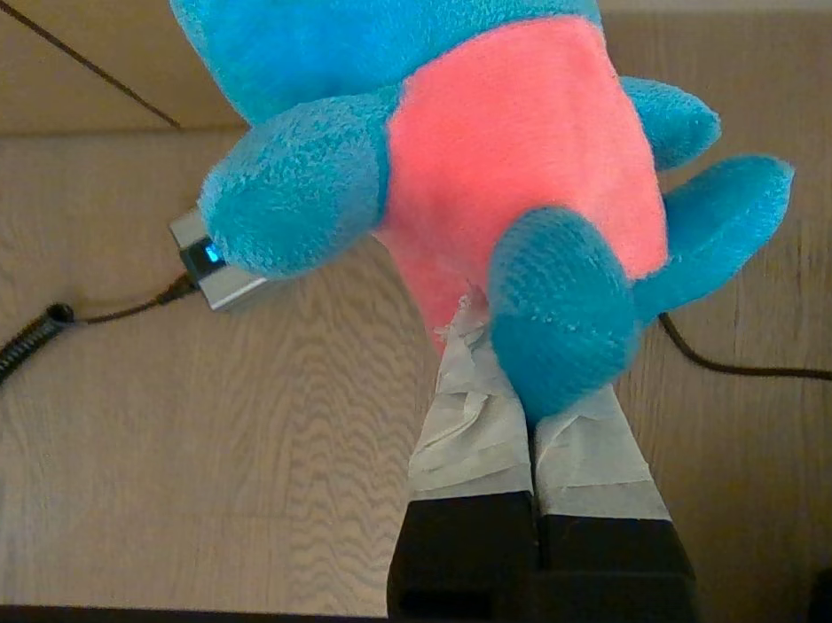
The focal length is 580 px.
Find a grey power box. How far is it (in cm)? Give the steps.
Position in the image: (230, 284)
Endpoints: (169, 227), (248, 301)
Apparent size = √((248 − 169)² + (301 − 227)²) = 108 px
Actual size ≈ 10.5 cm
Depth = focal length × actual size ÷ apparent size = 580 × 10.5 ÷ 108 = 56.4 cm
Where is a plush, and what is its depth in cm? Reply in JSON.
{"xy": [454, 136], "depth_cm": 12.5}
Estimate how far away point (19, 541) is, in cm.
63.1
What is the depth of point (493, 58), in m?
0.128
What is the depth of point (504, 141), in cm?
12.2
